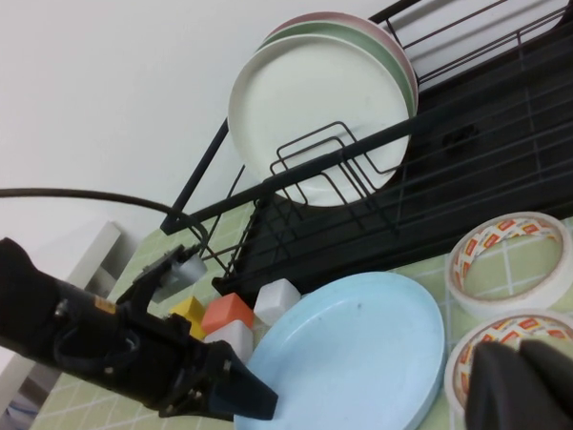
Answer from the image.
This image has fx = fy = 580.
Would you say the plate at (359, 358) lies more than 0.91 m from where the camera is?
Nope

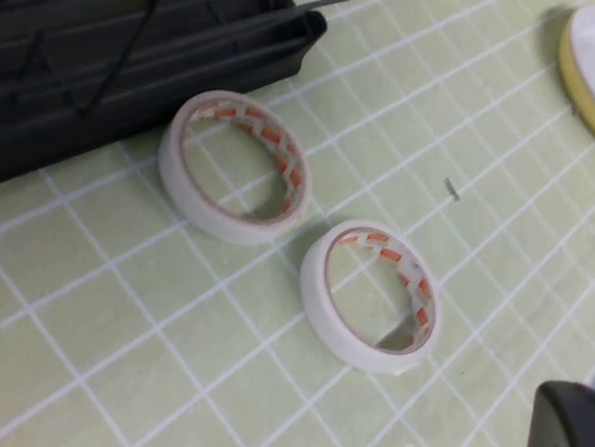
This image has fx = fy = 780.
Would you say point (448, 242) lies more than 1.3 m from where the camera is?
Nope

